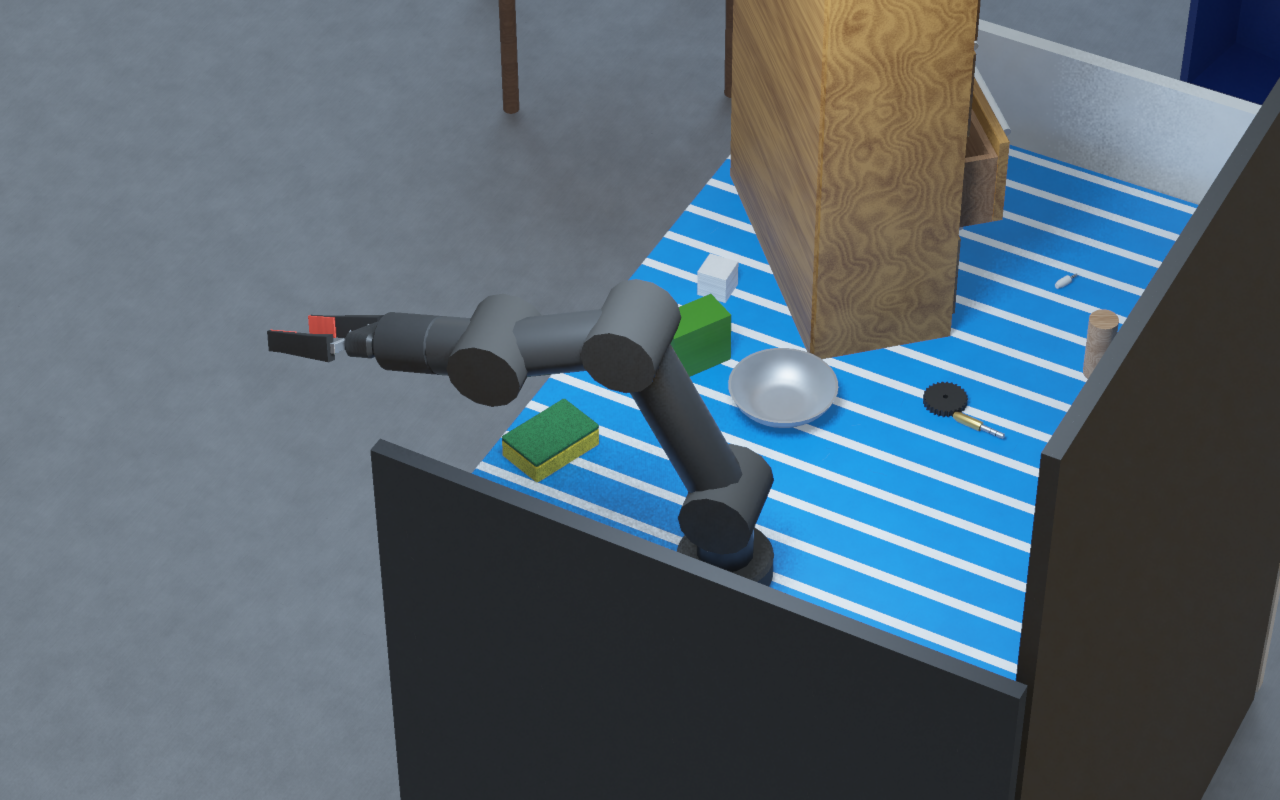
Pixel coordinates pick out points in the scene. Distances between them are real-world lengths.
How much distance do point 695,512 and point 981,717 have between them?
0.41 metres

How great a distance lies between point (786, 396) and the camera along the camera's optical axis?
3.80 m

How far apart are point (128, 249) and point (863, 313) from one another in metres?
1.84

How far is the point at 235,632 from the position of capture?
4680 mm

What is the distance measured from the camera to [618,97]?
5.58m

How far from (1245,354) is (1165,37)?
2.10 metres

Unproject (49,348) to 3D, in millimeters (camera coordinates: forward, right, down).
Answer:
(5120, -929, -81)

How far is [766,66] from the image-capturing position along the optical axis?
12.485ft

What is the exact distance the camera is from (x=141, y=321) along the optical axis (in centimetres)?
516.5

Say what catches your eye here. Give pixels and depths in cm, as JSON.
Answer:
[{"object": "cube", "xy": [717, 277], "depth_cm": 390.1}, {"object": "sponge", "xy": [550, 440], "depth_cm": 370.7}]

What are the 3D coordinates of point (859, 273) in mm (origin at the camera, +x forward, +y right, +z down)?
(3771, 254, -146)

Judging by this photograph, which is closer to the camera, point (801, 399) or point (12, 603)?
point (801, 399)

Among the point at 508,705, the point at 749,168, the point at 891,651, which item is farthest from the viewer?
the point at 749,168

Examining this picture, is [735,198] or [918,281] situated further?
[735,198]

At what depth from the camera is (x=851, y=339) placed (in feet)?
12.60

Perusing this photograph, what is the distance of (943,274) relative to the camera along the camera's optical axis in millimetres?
3806

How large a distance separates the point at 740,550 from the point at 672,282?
522 mm

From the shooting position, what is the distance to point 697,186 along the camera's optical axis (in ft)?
17.72
